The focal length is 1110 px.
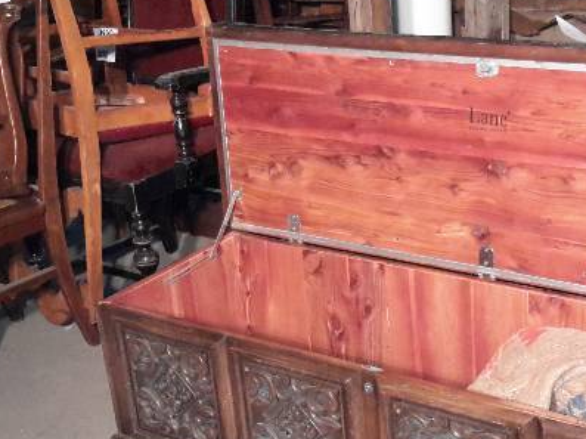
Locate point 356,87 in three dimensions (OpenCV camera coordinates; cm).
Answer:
(13, -26, 219)

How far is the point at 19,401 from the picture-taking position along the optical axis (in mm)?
2723

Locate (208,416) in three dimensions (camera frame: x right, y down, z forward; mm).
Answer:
(-157, 368, 2072)

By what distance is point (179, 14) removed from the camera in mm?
3562

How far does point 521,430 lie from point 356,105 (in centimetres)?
81

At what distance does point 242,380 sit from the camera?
196cm

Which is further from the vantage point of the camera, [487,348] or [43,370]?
[43,370]

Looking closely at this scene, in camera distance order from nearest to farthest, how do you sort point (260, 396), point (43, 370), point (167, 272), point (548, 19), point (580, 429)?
point (580, 429), point (260, 396), point (167, 272), point (43, 370), point (548, 19)

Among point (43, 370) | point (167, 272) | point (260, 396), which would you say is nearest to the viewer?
point (260, 396)

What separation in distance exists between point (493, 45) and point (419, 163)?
29 cm

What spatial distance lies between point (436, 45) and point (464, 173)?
25 centimetres

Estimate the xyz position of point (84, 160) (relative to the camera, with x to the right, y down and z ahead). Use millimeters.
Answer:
(-522, -147, 2842)

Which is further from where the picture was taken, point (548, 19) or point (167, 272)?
point (548, 19)

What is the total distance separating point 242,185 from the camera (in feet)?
8.04

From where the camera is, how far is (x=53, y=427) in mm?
2580

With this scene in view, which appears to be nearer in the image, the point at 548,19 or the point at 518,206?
the point at 518,206

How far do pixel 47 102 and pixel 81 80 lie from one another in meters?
0.11

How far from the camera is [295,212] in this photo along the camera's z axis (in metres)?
2.38

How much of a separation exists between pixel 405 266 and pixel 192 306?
0.48 m

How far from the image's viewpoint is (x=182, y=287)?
2349 mm

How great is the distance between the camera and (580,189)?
197 cm

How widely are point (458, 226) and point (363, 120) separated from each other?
0.28 m

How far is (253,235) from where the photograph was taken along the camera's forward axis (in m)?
2.45
